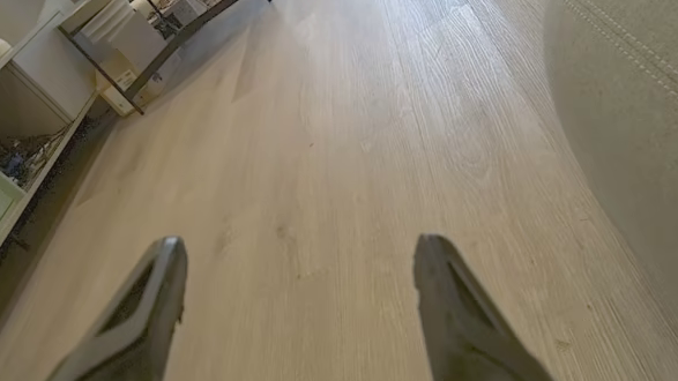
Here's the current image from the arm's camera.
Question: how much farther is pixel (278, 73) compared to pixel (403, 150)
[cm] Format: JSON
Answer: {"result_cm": 67}

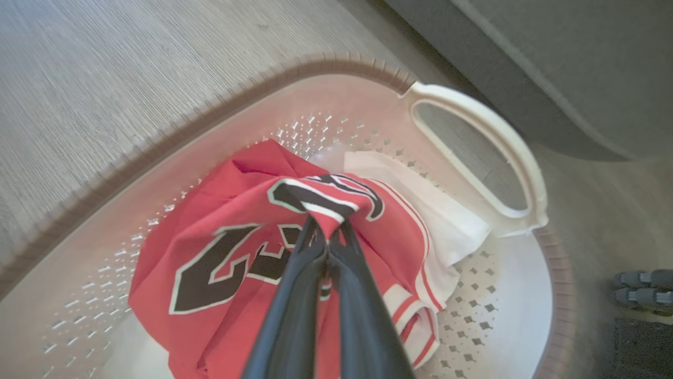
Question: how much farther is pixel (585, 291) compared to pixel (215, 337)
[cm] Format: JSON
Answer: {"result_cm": 18}

